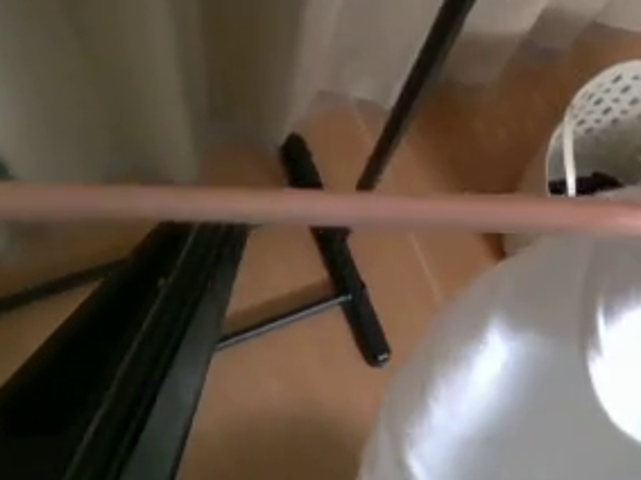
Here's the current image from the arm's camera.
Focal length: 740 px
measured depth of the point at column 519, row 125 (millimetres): 1373
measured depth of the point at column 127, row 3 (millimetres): 767
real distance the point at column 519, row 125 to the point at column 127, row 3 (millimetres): 831
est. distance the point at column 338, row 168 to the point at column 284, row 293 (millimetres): 243
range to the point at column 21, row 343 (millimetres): 1150
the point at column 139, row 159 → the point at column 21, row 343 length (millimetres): 314
